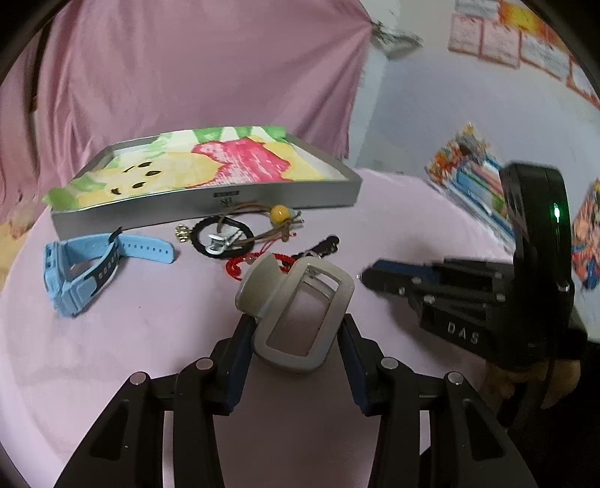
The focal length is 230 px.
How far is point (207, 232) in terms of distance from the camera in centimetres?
19.1

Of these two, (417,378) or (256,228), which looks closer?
(417,378)

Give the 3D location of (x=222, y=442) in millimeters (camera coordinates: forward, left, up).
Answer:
(83, 36, -88)

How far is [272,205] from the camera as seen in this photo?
22.4cm

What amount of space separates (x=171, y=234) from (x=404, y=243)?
0.809 ft

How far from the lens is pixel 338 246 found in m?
0.22

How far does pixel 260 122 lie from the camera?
899 mm

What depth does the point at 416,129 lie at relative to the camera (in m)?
0.96

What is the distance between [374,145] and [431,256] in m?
1.28

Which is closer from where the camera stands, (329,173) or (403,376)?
(403,376)

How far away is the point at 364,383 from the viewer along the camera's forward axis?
70 millimetres

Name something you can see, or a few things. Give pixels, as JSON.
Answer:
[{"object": "blue watch", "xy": [75, 270]}]

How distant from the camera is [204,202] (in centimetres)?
18.6

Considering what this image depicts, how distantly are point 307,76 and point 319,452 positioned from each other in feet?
3.97

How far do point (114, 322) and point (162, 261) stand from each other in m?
0.06

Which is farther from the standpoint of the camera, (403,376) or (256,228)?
(256,228)

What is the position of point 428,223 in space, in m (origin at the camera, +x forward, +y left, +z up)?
(0.315, -0.206, 0.060)

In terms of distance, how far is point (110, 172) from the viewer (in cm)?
24.4
